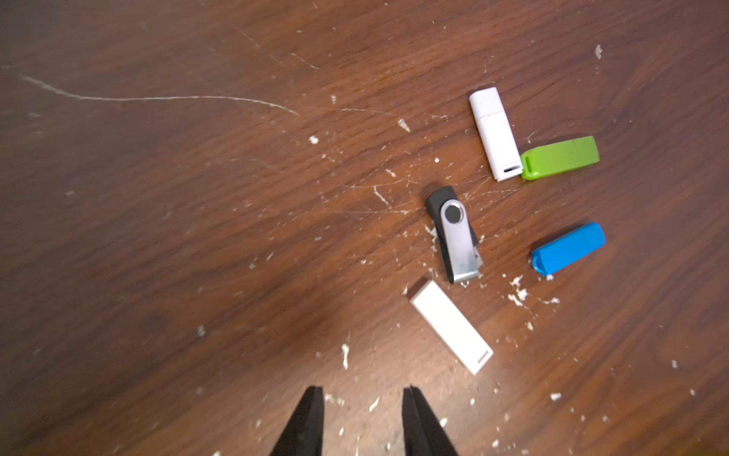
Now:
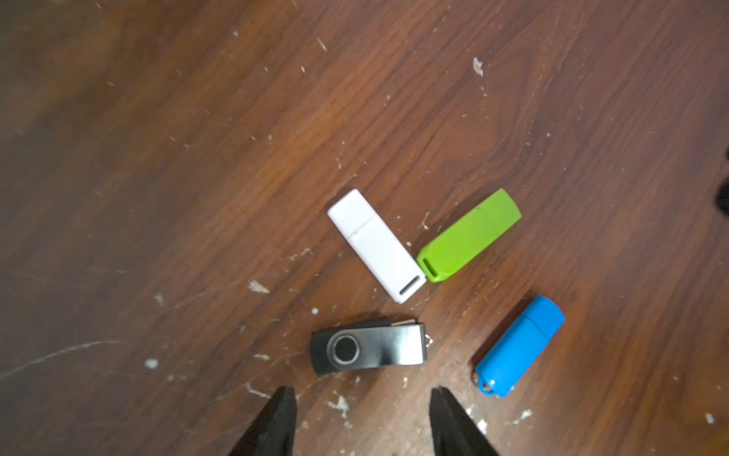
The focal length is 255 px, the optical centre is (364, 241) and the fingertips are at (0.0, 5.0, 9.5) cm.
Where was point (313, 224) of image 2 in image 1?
[455, 100]
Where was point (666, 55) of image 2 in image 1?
[724, 108]
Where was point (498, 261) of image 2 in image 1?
[570, 188]
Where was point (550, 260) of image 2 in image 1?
[604, 205]
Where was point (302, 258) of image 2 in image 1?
[439, 120]
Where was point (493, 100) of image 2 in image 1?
[601, 79]
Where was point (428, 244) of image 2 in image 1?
[532, 148]
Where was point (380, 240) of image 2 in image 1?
[500, 129]
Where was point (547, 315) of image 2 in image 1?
[594, 236]
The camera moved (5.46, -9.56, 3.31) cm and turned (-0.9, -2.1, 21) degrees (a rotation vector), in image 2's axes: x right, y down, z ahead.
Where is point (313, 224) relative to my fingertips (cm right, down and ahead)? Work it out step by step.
Match in image 1: (455, 100)
Lens distortion: small
With the camera's turn undone = (455, 100) rotated by (0.9, 2.1, -21) degrees = (408, 68)
Shift in y = 68 − 224 = -156 px
Pixels from centre = 68 − 241 = -173 px
Depth = (focal length × move down − pixels from centre × move ahead) / shift = (255 × (-9.56) − (-173) × 3.31) / (-156) = (-2437.8 − (-572.63)) / (-156) = -1865.17 / (-156) = 12.0 cm
Right of the camera = (x − centre x) × depth / focal length = (313 − 364) × 12.0 / 255 = -2.4 cm
Down from the camera = (y − centre y) × depth / focal length = (224 − 241) × 12.0 / 255 = -0.8 cm
From the fingertips = (right, down, depth) − fingertips = (-2.4, -0.8, 12.0) − (0.0, 5.0, 9.5) = (-2.4, -5.8, 2.5) cm
Between the fingers? no
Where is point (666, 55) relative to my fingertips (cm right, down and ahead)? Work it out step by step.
Match in image 1: (724, 108)
Lens distortion: small
With the camera's turn undone = (724, 108) rotated by (0.9, 2.1, -21) degrees = (679, -34)
Shift in y = -34 − 55 = -89 px
Pixels from centre = -34 − 241 = -275 px
Depth = (focal length × move down − pixels from centre × move ahead) / shift = (255 × (-9.56) − (-275) × 3.31) / (-89) = (-2437.8 − (-910.25)) / (-89) = -1527.55 / (-89) = 17.2 cm
Right of the camera ≈ 20.3 cm
Down from the camera ≈ -11.8 cm
From the fingertips = (right, down, depth) − fingertips = (20.3, -11.8, 17.2) − (0.0, 5.0, 9.5) = (20.3, -16.8, 7.7) cm
Between the fingers? no
